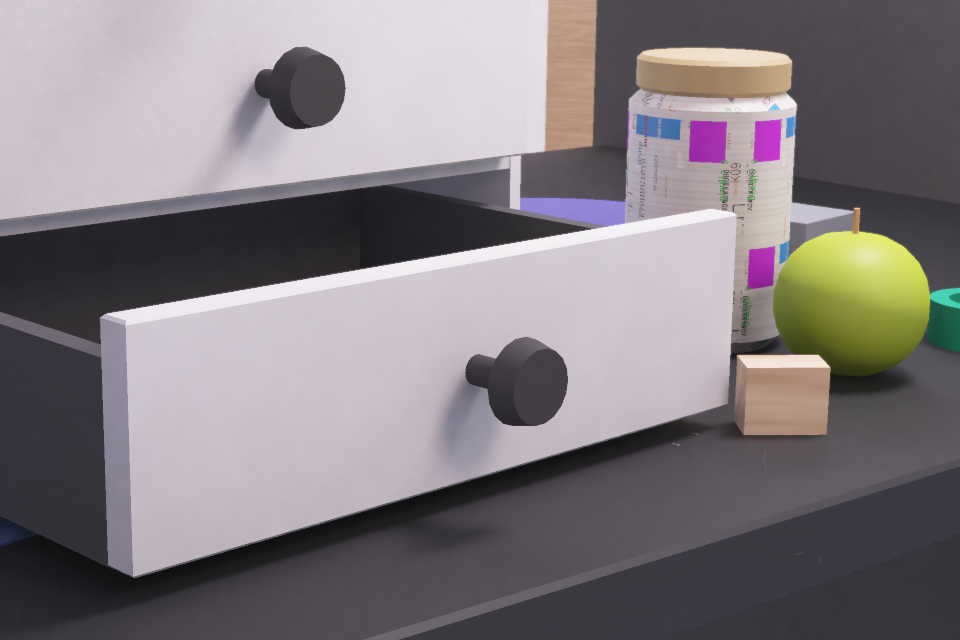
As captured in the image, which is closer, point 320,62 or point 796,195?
point 320,62

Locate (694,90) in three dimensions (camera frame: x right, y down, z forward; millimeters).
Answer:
(87, -93, 756)

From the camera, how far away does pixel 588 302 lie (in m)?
0.614

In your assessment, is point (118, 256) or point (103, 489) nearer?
point (103, 489)

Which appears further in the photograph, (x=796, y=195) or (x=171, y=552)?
(x=796, y=195)

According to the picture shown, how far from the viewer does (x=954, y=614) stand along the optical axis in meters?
1.221

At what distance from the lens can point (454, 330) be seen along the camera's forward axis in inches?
22.53

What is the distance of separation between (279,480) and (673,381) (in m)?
0.176

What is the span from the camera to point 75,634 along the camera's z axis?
48.5 centimetres

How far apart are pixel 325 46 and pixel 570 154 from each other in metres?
0.721

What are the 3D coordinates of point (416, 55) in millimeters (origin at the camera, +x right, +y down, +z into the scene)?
(-23, -97, 683)

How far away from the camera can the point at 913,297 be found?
0.729 metres

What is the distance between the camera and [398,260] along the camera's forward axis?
0.782m

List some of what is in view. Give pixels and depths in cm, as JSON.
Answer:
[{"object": "block", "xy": [782, 394], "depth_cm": 66.8}]

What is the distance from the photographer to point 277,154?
0.645 m

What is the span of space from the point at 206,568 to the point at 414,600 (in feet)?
0.211

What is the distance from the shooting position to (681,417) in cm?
66.1

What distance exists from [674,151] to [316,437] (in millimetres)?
276
